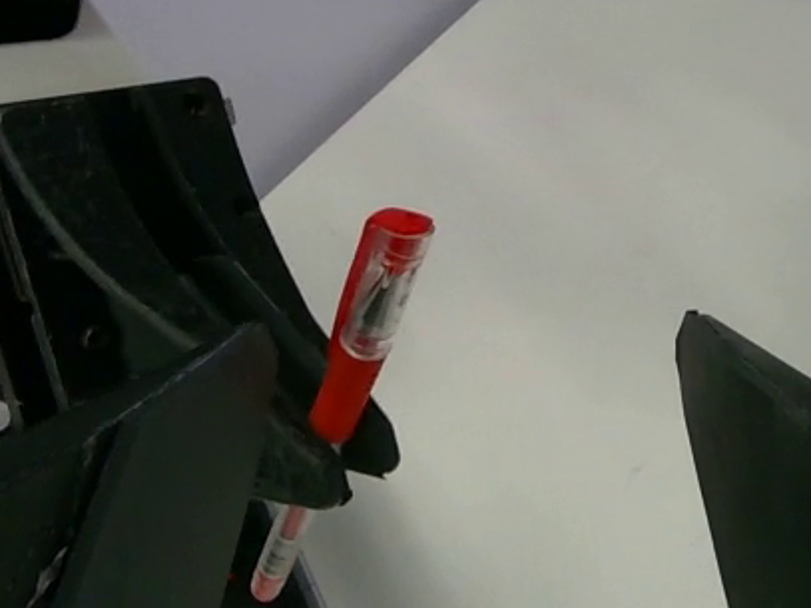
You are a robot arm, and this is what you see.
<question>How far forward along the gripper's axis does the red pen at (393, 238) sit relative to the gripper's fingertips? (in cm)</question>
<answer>Around 1.3 cm to go.</answer>
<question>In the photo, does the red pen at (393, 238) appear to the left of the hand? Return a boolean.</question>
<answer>True</answer>
